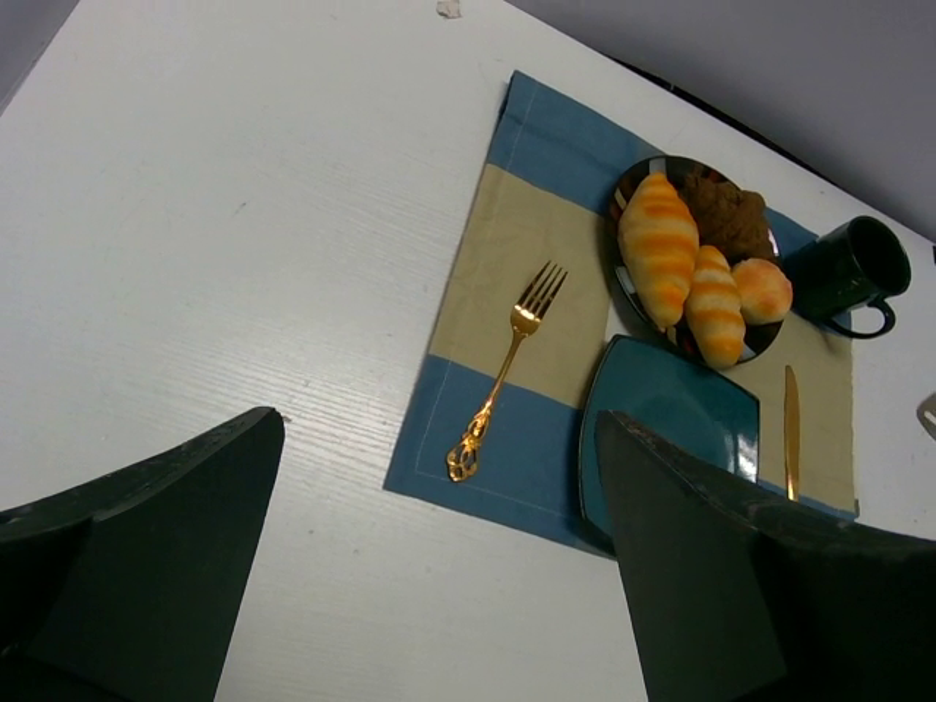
TCP to the teal square plate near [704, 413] along tool axis (centimetres):
20.7
distance from fingertips to the gold fork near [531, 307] (centimetres):
36.2
the teal square plate horizontal side vs hand:
right
